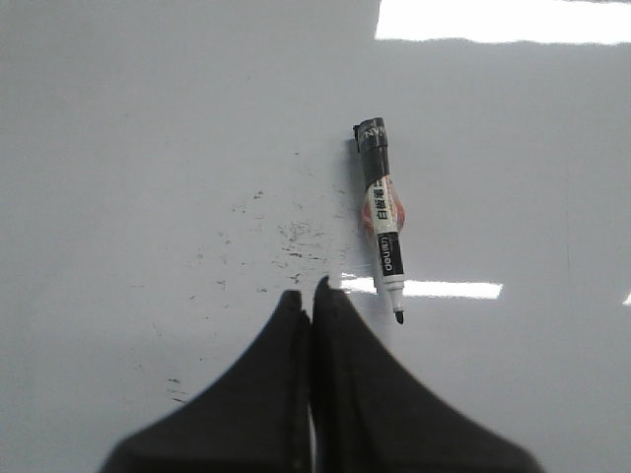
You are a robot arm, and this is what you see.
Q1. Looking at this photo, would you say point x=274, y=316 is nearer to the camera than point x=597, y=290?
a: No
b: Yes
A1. b

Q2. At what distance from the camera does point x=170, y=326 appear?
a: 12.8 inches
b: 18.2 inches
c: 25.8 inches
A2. a

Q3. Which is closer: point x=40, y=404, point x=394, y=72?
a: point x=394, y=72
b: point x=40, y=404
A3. b

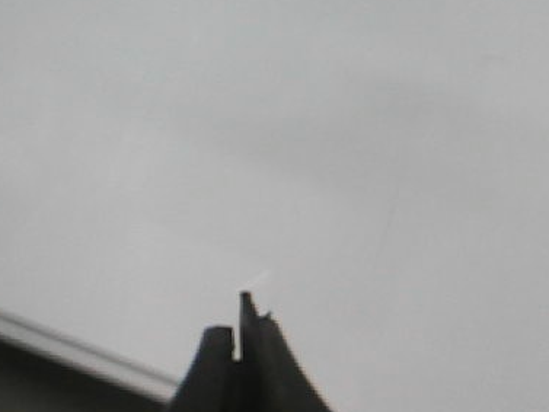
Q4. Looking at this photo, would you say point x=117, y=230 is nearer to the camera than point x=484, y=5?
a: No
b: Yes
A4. a

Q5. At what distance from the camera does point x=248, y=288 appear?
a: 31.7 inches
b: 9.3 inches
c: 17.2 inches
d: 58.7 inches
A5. c

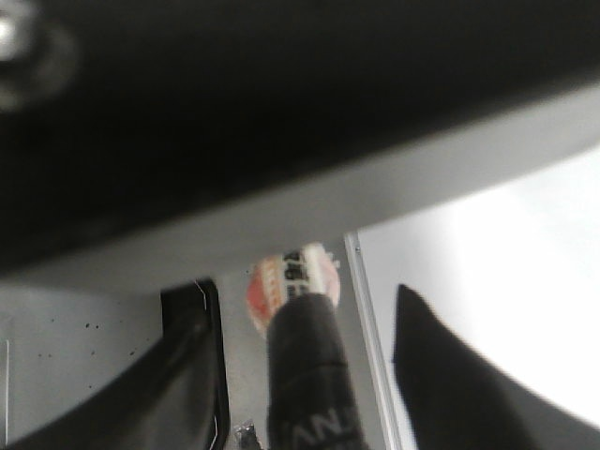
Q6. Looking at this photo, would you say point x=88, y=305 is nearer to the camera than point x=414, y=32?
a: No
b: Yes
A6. a

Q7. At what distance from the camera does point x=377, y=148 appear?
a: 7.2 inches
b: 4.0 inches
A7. b

